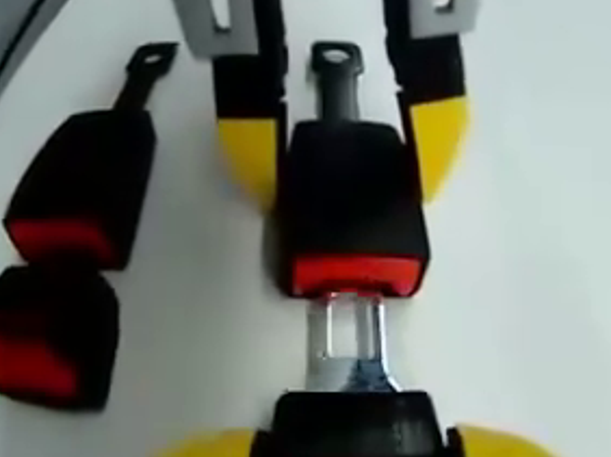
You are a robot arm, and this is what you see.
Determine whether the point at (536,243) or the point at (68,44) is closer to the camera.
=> The point at (536,243)
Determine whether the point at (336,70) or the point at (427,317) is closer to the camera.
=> The point at (427,317)
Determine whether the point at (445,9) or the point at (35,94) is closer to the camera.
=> The point at (445,9)
